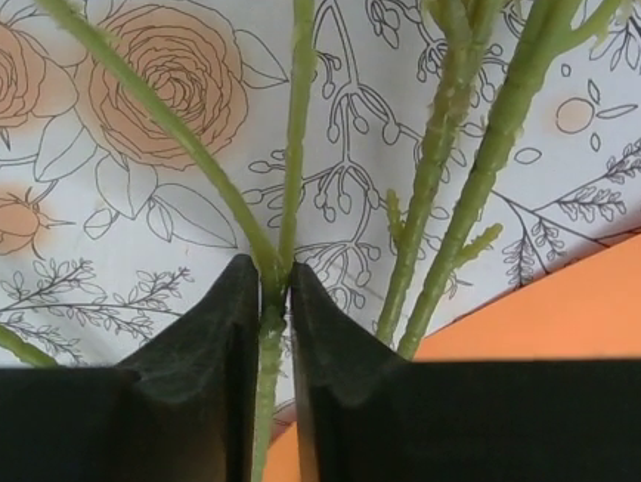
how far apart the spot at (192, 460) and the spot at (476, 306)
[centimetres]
In the real scene, the spot at (192, 460) and the spot at (476, 306) are separated by 12.8 centimeters, point to point.

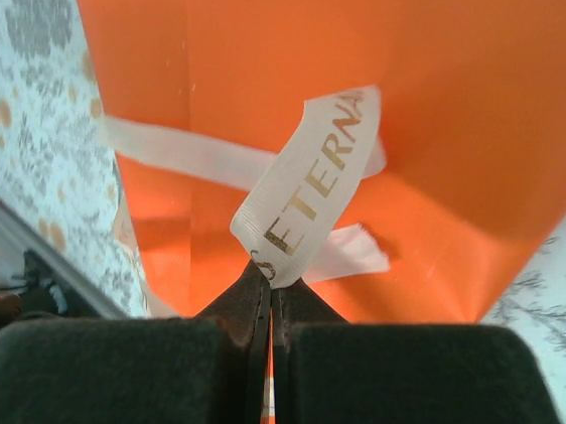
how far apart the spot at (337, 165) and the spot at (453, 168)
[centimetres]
In the real scene, the spot at (337, 165) and the spot at (453, 168) are separated by 6.8 centimeters, point to point.

